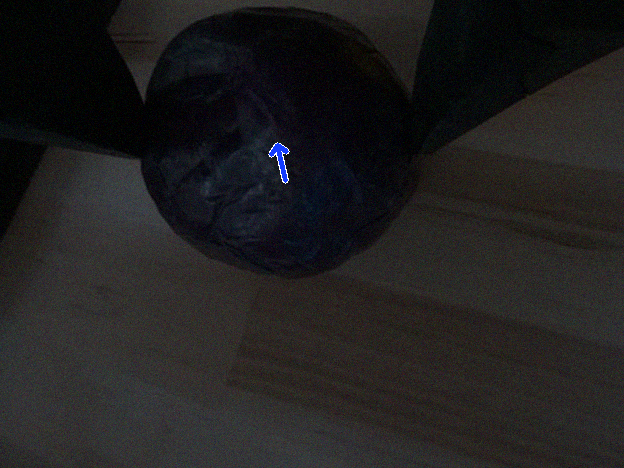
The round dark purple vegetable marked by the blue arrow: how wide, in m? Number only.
0.058
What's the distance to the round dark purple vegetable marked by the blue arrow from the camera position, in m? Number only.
0.088
